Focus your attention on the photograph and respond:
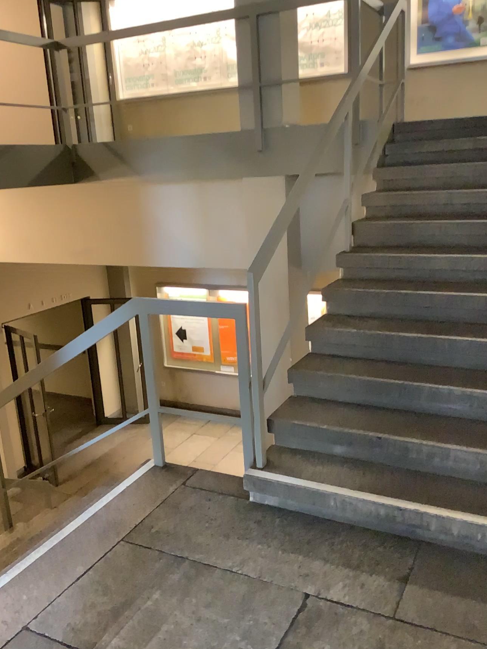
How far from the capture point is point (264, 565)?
2.39m

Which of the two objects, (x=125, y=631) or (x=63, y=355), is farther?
(x=63, y=355)

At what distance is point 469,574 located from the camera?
7.51 feet

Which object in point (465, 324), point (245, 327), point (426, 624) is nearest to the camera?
point (426, 624)

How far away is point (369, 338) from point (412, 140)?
2134mm

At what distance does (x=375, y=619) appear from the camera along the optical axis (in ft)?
6.87

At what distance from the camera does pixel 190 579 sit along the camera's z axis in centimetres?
234

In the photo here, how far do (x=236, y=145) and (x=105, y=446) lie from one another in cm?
277

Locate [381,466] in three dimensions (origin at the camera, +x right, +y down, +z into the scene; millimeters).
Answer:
(625, 645, 2738)

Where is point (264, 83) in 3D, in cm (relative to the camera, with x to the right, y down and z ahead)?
(16, -187, 467)

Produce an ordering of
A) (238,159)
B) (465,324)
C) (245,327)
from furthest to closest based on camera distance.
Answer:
(238,159) > (465,324) > (245,327)

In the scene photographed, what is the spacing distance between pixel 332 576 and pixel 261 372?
0.98 metres

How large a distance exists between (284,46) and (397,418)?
3.09 meters

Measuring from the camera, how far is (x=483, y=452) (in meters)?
2.62

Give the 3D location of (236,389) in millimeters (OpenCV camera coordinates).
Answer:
(-36, 328, 3018)

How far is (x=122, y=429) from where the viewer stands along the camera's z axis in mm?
3324

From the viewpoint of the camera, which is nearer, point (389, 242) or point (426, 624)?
point (426, 624)

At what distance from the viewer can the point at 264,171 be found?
464cm

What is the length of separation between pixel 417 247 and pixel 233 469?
1801 mm

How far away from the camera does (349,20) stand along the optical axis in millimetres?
4255

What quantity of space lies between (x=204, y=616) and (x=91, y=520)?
0.84 meters

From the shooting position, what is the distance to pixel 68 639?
6.80 ft

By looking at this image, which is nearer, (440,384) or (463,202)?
(440,384)
